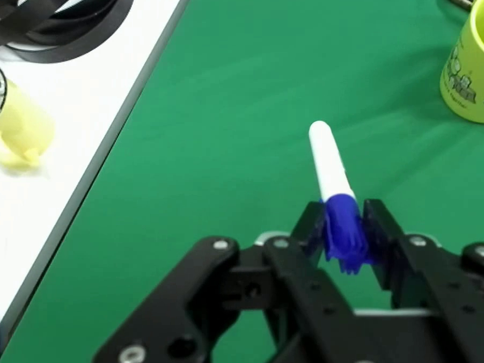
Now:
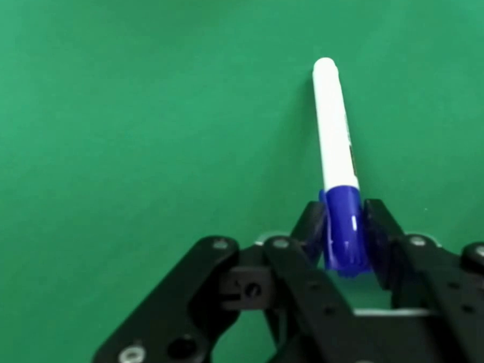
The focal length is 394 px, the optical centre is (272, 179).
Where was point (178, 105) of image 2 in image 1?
hidden
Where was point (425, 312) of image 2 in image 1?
on the gripper
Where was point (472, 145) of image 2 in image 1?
out of view
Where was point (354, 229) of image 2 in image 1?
moved
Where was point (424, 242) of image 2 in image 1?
on the gripper
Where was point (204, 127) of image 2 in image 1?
hidden
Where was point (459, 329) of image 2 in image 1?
on the gripper
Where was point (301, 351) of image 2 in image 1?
on the gripper
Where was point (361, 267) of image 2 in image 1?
on the gripper
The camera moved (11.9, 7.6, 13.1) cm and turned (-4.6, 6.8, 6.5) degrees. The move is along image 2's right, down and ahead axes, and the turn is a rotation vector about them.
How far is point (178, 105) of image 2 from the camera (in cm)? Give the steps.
Same point in image 1: hidden, so can't triangulate
Depth ≈ 23.9 cm
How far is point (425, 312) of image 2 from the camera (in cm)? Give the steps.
Same point in image 1: it moves with the camera, so can't triangulate
Depth ≈ 9.4 cm
